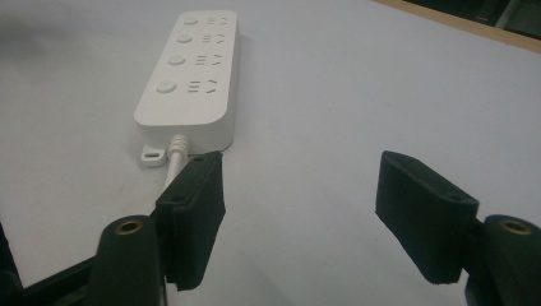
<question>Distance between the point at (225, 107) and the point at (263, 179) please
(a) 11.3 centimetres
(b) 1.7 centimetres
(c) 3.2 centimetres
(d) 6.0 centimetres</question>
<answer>d</answer>
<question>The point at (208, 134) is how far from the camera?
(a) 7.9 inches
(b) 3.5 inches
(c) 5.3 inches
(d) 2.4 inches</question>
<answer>a</answer>
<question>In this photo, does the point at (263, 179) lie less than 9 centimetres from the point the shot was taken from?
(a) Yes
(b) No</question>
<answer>b</answer>
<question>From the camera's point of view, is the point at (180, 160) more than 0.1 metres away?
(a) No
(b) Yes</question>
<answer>b</answer>
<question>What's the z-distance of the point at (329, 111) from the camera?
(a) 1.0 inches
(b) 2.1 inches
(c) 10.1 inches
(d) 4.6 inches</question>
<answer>c</answer>
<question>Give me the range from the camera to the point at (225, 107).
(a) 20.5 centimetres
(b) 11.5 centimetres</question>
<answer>a</answer>
